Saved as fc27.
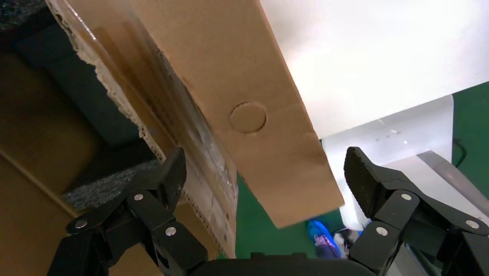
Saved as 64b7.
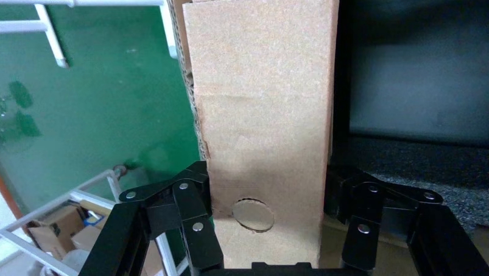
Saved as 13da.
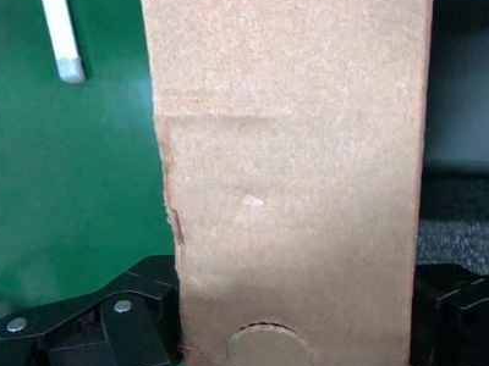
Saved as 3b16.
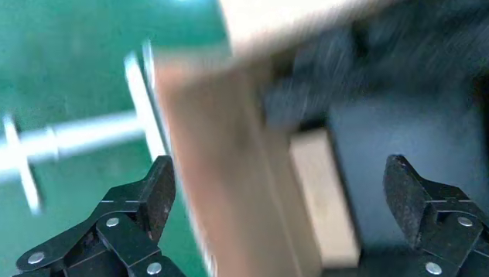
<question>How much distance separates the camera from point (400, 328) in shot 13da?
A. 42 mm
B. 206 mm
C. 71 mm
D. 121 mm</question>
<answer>D. 121 mm</answer>
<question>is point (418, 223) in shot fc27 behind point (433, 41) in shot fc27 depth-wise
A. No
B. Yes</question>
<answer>A. No</answer>
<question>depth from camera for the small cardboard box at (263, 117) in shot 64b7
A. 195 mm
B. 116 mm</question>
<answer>B. 116 mm</answer>
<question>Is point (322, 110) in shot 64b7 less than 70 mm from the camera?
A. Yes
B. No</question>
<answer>B. No</answer>
